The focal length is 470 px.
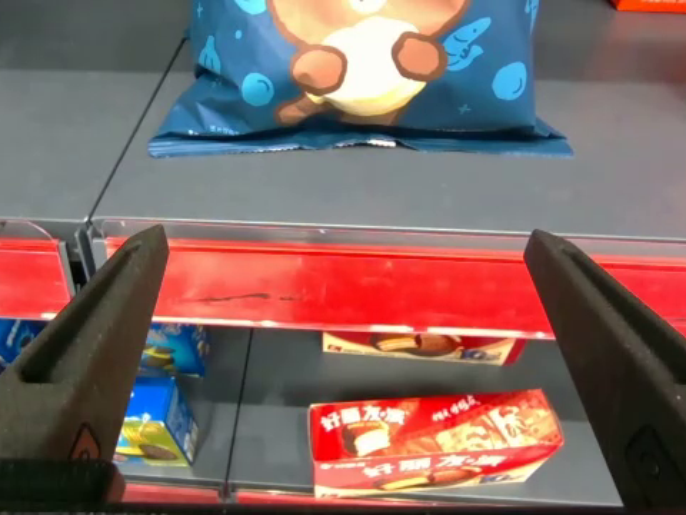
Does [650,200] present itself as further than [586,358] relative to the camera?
Yes

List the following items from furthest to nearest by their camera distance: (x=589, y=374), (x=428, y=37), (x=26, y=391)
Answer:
(x=428, y=37) > (x=589, y=374) > (x=26, y=391)

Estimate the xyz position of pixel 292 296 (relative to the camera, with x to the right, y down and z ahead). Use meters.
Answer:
(-0.023, 0.018, 0.213)

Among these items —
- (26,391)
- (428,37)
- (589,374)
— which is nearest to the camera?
(26,391)

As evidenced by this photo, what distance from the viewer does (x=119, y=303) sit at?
0.292 ft

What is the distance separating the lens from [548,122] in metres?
0.267

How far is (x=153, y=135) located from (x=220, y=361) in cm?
37.7

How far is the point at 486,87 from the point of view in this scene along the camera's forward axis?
0.710 feet

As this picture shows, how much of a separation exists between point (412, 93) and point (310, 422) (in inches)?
13.47

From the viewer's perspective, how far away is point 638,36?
1.126 ft

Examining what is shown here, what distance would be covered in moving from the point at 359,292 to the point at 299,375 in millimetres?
376

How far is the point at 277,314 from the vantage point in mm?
216

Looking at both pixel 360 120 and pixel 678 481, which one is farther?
pixel 360 120

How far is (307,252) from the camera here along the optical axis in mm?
203

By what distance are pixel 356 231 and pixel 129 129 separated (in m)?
0.145

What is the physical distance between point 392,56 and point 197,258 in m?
0.124

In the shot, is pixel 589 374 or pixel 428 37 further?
pixel 428 37

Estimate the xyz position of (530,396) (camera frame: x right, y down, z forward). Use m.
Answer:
(0.193, 0.144, 0.492)

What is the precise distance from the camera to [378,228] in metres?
0.206

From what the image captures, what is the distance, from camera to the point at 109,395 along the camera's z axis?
8.3cm

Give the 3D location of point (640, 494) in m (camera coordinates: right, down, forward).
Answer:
(0.052, 0.041, 0.083)

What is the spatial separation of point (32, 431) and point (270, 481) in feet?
1.549

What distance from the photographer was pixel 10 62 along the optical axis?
0.982 feet
